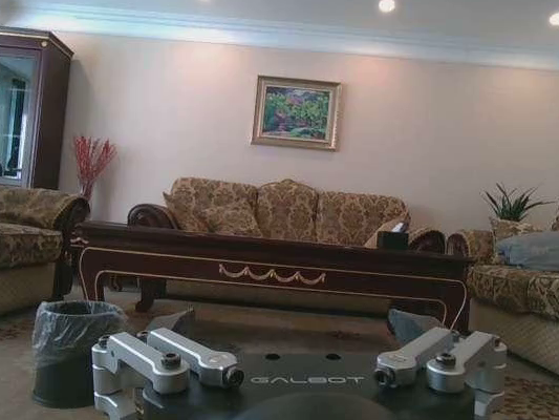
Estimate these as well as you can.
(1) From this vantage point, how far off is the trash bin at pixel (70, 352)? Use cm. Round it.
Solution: 112 cm.
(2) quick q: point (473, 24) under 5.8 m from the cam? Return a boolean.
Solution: True
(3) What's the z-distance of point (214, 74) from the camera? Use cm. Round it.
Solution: 394 cm.
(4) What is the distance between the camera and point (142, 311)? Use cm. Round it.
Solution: 243 cm.
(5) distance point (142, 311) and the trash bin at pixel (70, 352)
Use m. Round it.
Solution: 1.35 m.
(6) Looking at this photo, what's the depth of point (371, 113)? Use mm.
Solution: 3929 mm.
